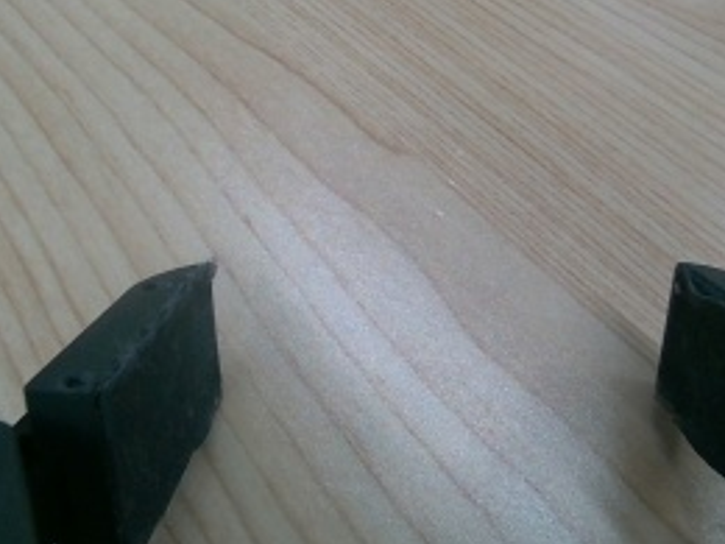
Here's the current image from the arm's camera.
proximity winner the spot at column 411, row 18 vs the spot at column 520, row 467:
The spot at column 520, row 467.
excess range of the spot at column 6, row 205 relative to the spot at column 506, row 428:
0.026 meters.
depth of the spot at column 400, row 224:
0.119 meters.
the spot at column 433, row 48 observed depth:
0.142 meters.
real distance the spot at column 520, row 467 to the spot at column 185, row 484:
0.053 meters.
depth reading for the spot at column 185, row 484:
0.097 meters.
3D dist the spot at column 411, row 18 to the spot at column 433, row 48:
0.012 meters.
